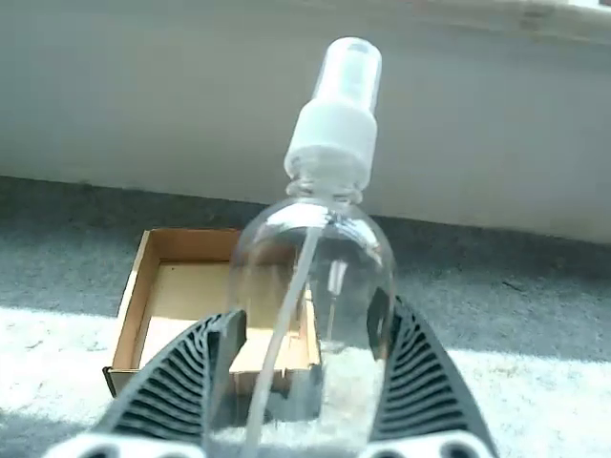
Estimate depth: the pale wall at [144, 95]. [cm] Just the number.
44.5
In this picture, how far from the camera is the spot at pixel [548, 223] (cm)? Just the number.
54.6
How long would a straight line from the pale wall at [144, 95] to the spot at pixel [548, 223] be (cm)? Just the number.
49.9
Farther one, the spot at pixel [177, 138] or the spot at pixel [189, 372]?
spot at pixel [177, 138]
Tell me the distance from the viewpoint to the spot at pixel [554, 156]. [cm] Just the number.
48.4
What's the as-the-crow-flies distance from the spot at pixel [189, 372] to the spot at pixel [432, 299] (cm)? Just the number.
36.1
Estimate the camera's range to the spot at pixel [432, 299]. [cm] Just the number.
42.6
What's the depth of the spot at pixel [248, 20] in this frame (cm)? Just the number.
39.4
